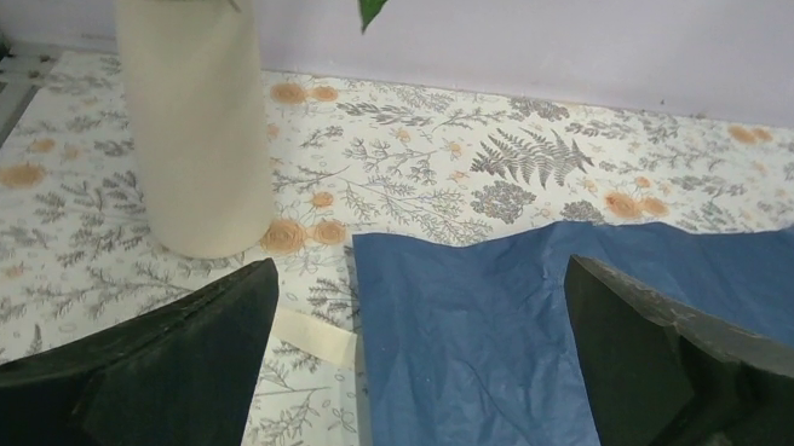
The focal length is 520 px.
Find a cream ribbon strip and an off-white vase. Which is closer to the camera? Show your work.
Cream ribbon strip: at (305, 331), depth ≈ 38.5 cm
Off-white vase: at (188, 38), depth ≈ 28.0 cm
Compare the depths: 28.0 < 38.5
Closer: off-white vase
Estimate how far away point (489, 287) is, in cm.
43.9
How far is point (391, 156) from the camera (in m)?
0.54
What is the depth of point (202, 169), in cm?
34.5
